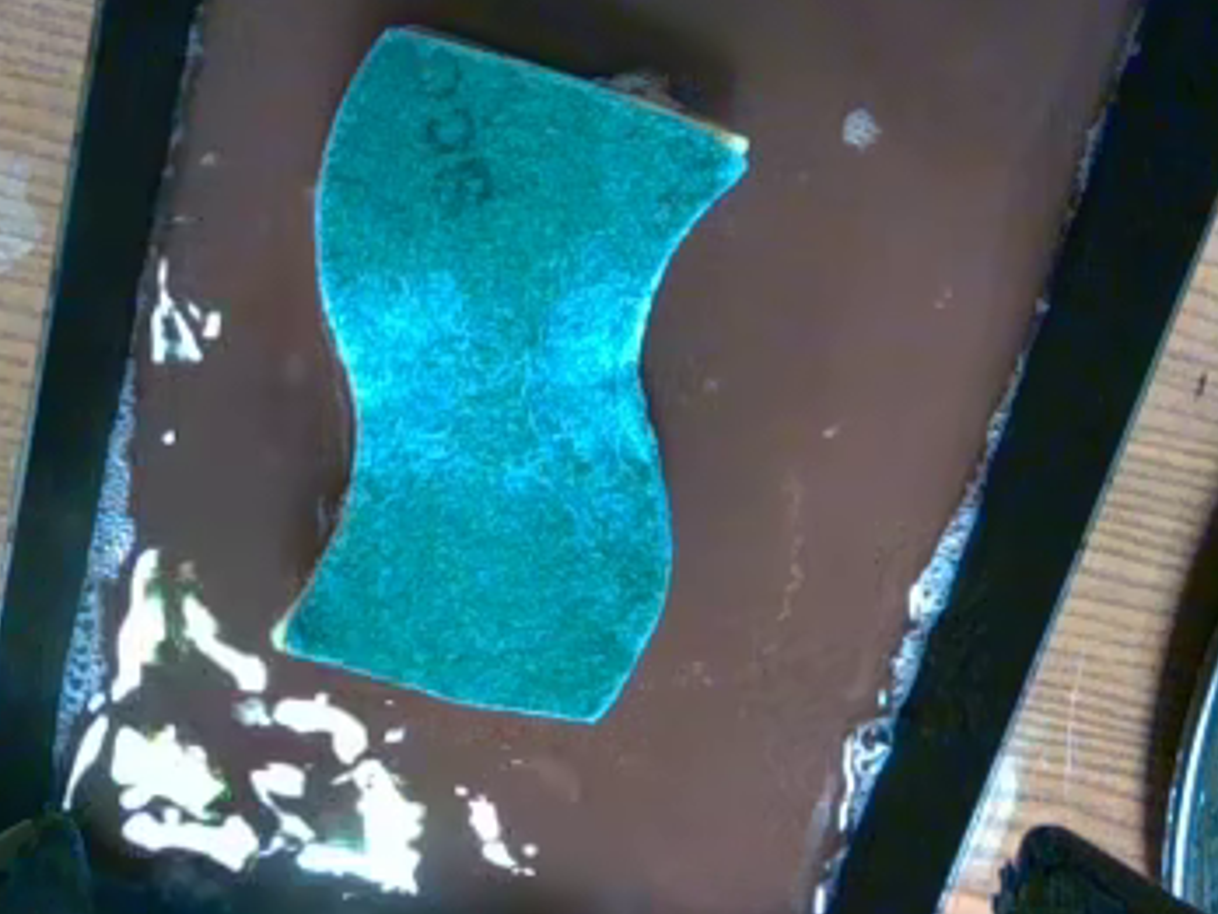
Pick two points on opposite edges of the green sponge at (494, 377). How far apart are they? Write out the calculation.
Real size ≈ 11.5 cm
Opposite edges: (437, 695), (550, 71)
Apparent size = √((550 − 437)² + (695 − 71)²) = 634 px
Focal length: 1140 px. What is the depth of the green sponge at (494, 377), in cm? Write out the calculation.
Distance = focal length × real size / apparent size = 1140 × 11.5 / 634 = 20.7 cm
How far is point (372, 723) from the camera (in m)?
0.245
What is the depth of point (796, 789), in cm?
25.8
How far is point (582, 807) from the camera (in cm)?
25.5
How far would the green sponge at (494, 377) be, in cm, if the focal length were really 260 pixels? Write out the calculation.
Distance = focal length × real size / apparent size = 260 × 11.5 / 634 = 4.7 cm
